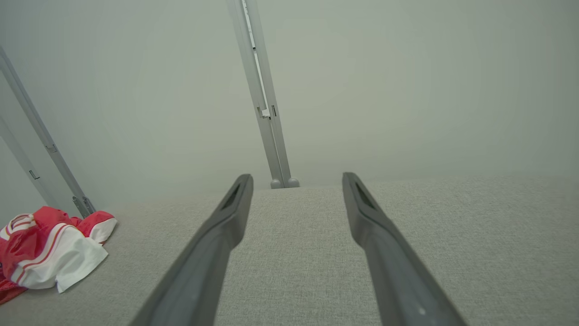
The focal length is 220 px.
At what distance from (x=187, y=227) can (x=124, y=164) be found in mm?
754

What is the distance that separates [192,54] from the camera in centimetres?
69.0

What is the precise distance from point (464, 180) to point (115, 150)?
116.4 centimetres

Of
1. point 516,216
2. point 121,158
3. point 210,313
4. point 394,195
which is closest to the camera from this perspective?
point 210,313

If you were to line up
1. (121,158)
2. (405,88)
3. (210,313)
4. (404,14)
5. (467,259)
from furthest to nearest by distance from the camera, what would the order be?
(121,158) > (405,88) > (404,14) > (467,259) > (210,313)

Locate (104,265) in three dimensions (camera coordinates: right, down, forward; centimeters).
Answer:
(-29.4, 16.3, 34.5)

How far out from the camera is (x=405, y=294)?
0.060m

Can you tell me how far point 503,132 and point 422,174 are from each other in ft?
0.771

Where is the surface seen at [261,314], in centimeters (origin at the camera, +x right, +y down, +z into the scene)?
(-2.9, 15.9, 23.0)

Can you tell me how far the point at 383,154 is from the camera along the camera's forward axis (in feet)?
2.288

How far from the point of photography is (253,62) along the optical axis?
66.3 cm

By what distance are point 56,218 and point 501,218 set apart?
70.7 centimetres

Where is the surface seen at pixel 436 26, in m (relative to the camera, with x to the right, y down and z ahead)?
(0.368, -0.340, 0.540)

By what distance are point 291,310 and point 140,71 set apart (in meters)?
0.864

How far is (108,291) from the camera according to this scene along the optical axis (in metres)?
0.294

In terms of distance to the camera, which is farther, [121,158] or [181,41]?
[121,158]

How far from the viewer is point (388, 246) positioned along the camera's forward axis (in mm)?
72

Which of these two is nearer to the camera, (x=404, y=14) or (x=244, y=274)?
(x=244, y=274)

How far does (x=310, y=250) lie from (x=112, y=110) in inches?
36.98

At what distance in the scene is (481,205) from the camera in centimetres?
32.0

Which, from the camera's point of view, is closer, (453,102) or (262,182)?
(453,102)

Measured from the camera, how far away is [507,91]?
56.1cm

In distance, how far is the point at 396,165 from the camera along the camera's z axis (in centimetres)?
70.4
